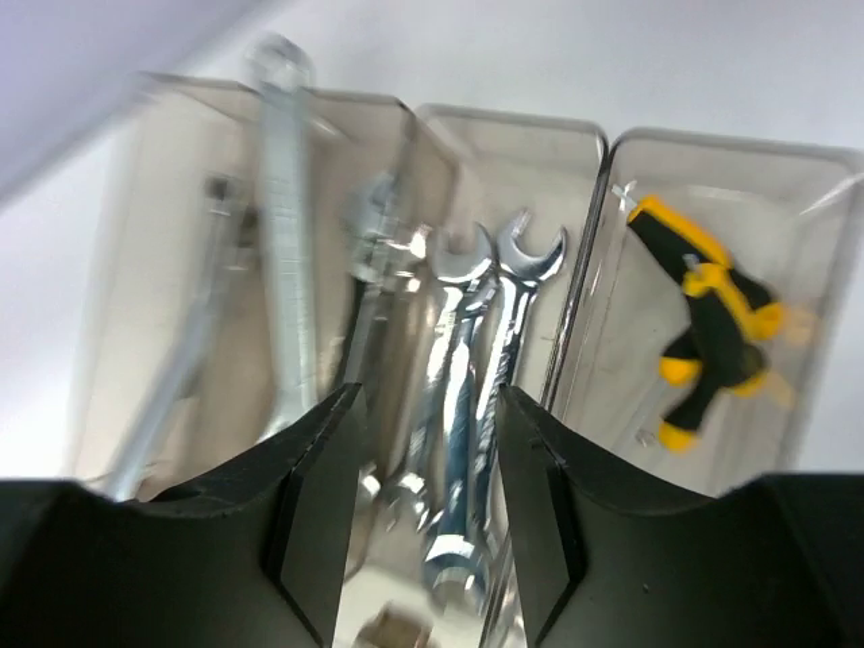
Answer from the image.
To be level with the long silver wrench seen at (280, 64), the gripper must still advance 149 mm.
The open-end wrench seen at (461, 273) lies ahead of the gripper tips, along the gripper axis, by 109 mm.
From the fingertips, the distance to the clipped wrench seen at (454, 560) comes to 143 mm.
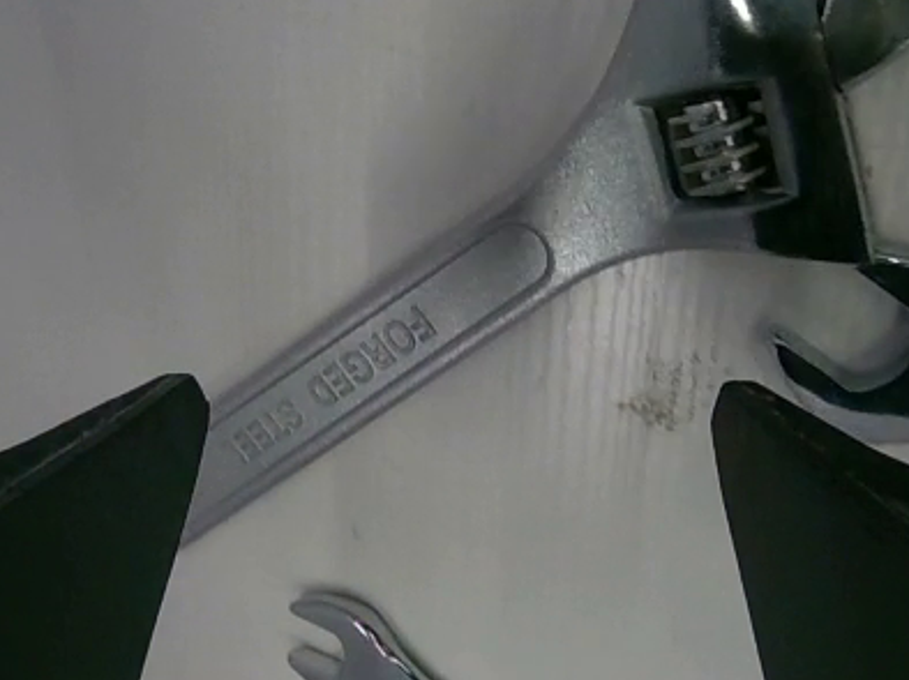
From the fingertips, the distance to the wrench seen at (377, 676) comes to 116 mm.
